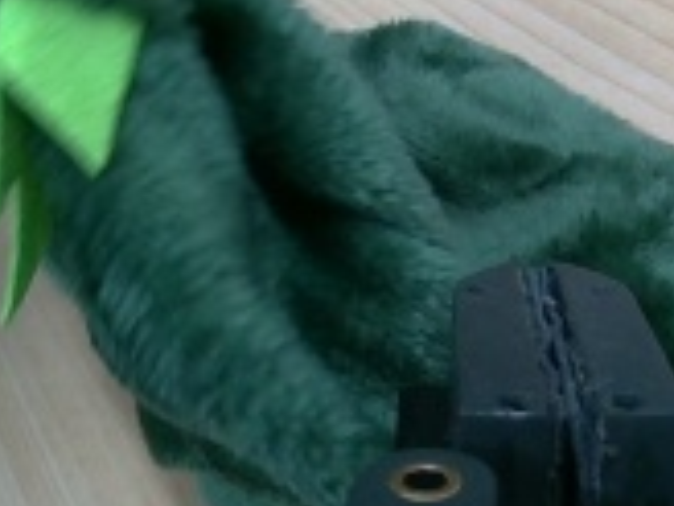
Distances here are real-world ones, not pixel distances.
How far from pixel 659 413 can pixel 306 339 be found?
0.173 ft

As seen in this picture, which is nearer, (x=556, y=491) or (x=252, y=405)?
(x=556, y=491)

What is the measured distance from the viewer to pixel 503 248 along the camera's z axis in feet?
0.409

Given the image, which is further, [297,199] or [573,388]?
[297,199]

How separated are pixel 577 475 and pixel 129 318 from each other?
0.059 metres

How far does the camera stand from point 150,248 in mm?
111

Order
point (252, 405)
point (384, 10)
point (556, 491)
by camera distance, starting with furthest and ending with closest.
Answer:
point (384, 10) > point (252, 405) > point (556, 491)

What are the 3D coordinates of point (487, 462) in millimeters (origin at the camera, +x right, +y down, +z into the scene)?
(13, 19, 78)

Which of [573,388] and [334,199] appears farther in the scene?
[334,199]

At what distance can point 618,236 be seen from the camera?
11.7 cm

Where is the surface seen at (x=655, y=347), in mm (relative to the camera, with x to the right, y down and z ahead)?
(32, 9, 85)

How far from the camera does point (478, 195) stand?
0.453 ft

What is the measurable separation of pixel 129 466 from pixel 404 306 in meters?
0.119

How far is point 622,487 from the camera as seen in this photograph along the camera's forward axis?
0.075 m

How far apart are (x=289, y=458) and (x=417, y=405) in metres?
0.024

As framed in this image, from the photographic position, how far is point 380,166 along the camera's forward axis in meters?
0.120

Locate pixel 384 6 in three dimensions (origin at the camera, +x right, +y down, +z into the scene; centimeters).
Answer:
(1.6, -7.7, 28.4)

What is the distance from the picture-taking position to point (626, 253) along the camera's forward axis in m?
0.116

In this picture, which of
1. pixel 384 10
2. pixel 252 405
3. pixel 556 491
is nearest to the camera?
pixel 556 491

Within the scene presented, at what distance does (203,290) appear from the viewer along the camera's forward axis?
10.9cm

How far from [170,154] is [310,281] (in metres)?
0.024

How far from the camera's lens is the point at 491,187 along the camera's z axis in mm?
138

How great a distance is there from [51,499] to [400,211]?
0.441 ft
